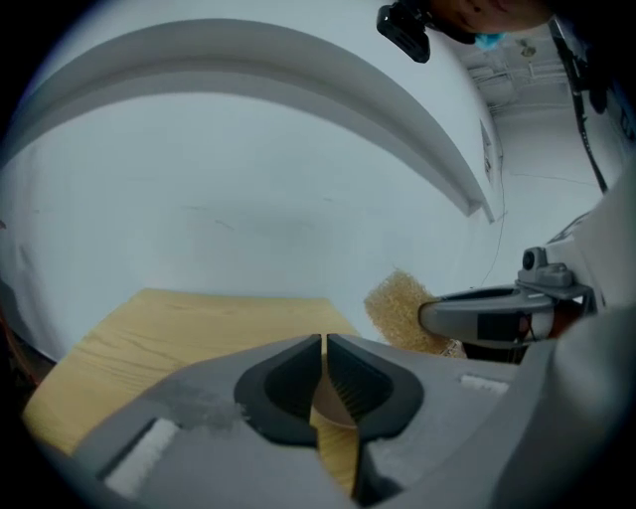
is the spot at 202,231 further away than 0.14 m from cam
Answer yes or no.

Yes

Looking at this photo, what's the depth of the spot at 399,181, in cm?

Approximately 54.8 cm

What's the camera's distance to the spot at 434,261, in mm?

Approximately 818 mm

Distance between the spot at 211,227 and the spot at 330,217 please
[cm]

Approximately 34.1 cm

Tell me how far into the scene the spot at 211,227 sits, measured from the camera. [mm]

Approximately 336 mm

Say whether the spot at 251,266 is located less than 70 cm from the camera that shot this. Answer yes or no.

Yes

